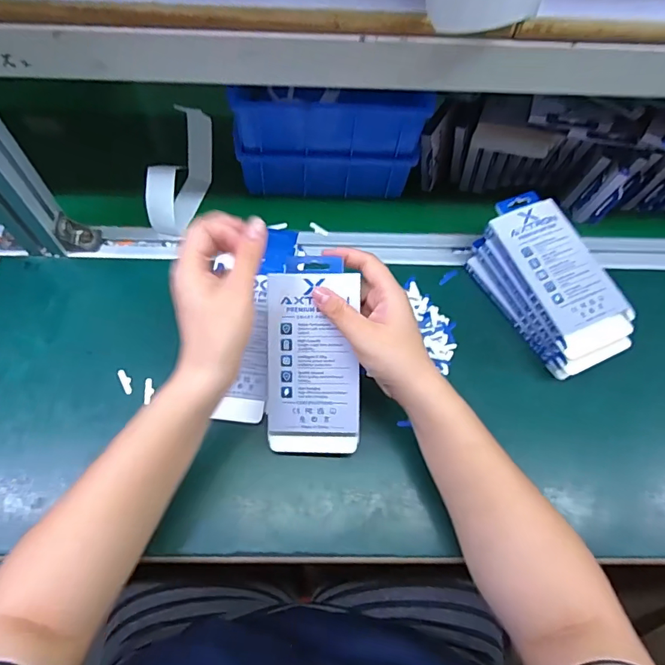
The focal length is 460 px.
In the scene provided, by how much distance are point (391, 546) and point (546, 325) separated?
0.815ft

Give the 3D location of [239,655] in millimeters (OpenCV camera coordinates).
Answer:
(-60, 208, 291)

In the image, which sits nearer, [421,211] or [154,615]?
[154,615]

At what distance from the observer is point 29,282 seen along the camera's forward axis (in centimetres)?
48.1

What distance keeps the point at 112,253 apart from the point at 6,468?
0.786 feet

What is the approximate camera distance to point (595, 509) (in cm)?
41.6

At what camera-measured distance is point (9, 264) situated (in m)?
0.487

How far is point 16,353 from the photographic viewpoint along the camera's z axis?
1.467 ft

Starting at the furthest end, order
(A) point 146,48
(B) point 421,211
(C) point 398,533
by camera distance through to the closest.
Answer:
(B) point 421,211 > (C) point 398,533 > (A) point 146,48

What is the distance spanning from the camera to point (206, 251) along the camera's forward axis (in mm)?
341

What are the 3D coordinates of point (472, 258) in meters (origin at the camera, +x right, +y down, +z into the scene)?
(0.150, -0.079, 0.508)

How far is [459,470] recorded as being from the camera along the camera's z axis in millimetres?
362

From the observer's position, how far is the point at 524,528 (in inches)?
13.48

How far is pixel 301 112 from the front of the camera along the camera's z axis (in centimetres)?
46.5

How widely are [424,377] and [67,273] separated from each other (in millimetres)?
387

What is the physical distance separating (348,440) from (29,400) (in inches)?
11.95

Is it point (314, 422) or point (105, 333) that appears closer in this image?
point (314, 422)

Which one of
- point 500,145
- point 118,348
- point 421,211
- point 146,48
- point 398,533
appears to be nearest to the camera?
point 146,48

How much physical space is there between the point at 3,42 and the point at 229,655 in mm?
455

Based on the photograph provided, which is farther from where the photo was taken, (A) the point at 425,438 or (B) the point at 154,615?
(B) the point at 154,615

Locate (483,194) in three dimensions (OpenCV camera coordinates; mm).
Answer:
(182, -166, 571)

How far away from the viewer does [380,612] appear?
488mm

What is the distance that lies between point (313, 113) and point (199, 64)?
13.3 cm
